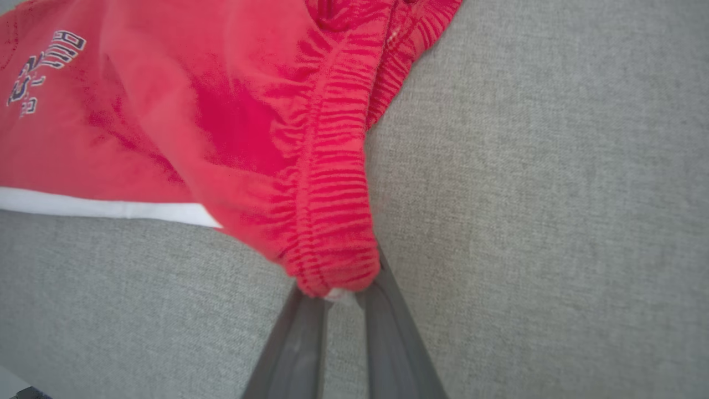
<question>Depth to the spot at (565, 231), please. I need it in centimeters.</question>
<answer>9.4 centimeters</answer>
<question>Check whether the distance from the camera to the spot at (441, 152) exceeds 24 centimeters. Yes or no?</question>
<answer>No</answer>
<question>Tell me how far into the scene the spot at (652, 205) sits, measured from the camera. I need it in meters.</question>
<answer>0.092 meters</answer>
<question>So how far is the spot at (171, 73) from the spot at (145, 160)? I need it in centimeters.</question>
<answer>3.8 centimeters</answer>
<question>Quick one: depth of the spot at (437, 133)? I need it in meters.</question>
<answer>0.109 meters</answer>
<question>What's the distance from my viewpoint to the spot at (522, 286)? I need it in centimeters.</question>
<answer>9.3 centimeters</answer>
